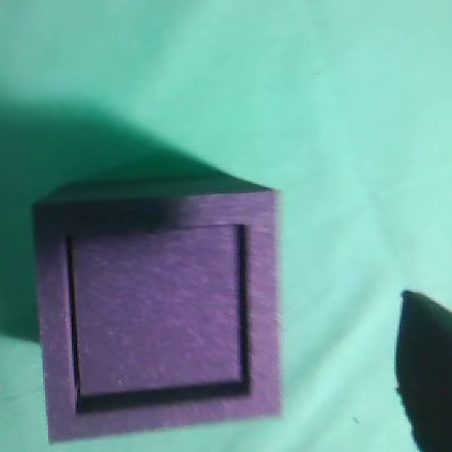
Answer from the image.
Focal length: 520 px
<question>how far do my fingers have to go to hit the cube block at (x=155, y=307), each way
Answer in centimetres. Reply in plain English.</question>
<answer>To land the fingertips on the cube block at (x=155, y=307), translate the gripper 1.2cm to the left, 4.4cm down and 4.8cm forward.</answer>
